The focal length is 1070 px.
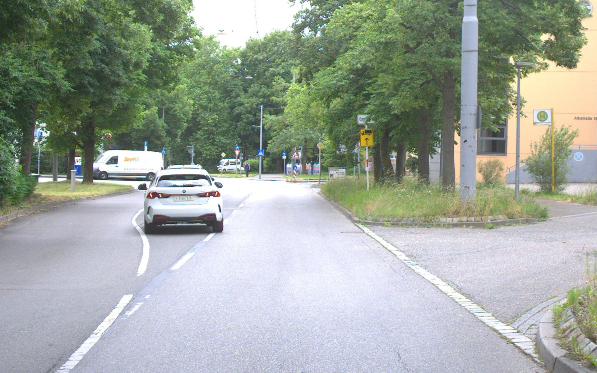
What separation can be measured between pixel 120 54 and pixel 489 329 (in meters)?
31.5

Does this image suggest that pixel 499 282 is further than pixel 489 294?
Yes

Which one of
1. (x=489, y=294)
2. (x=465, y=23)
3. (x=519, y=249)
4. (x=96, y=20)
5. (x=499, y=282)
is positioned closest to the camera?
(x=489, y=294)

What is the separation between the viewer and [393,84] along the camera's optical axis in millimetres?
35062

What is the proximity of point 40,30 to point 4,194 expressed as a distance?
41.1 ft

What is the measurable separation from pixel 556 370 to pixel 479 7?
63.0 ft

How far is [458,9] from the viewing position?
95.8 feet

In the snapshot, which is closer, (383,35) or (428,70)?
(383,35)

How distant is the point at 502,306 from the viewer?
11.5 metres

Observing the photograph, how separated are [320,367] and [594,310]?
298 centimetres

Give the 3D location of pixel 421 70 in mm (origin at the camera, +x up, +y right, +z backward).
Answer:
(3593, 4038, -34364)

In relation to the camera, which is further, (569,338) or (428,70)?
(428,70)

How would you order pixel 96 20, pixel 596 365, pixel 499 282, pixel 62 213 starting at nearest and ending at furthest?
1. pixel 596 365
2. pixel 499 282
3. pixel 96 20
4. pixel 62 213

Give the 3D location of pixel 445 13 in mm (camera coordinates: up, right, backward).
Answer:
(4502, 3970, -28491)

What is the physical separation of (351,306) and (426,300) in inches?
41.8

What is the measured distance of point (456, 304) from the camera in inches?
468

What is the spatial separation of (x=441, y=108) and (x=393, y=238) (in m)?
15.0

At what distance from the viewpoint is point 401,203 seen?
2806cm

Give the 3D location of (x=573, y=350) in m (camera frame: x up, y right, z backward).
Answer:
(-1.27, 2.10, -8.09)

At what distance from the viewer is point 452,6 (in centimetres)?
2864

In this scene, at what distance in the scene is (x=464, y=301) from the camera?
12.2m

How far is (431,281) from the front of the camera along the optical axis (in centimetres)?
1436

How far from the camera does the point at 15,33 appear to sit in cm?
1894
